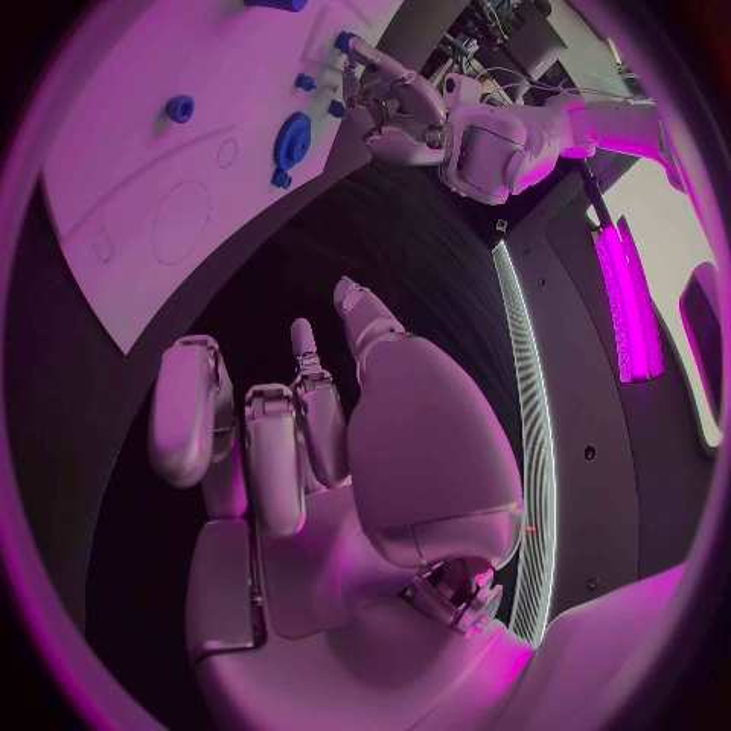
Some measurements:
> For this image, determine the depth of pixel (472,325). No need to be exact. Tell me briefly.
I'd say 1.2 m.
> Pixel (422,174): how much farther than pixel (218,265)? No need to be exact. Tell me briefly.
Pixel (422,174) is farther by 1.8 m.
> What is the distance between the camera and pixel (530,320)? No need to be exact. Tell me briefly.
Estimated at 1.5 m.
